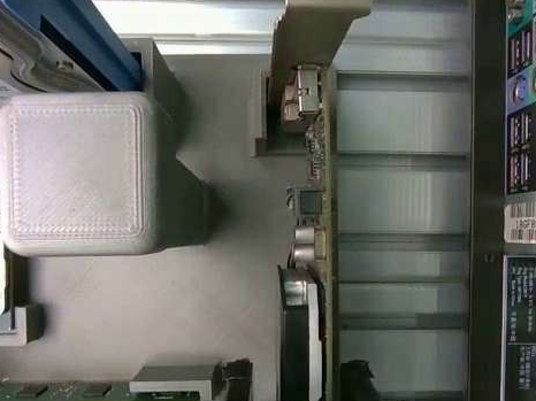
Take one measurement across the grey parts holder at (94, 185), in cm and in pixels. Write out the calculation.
Physical size ≈ 2.8 cm
Edges: (101, 93), (103, 254)
Size in the image = sqrt((103 - 101)^2 + (254 - 93)^2) = 161 px
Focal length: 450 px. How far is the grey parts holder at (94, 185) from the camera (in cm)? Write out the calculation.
Depth = focal length * physical size / size in the image = 450 * 2.8 / 161 = 7.8 cm
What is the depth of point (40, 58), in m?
0.116
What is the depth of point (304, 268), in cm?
15.3
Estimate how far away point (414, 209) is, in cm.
22.4
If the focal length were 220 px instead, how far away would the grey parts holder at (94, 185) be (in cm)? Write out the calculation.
Depth = focal length * physical size / size in the image = 220 * 2.8 / 161 = 3.8 cm
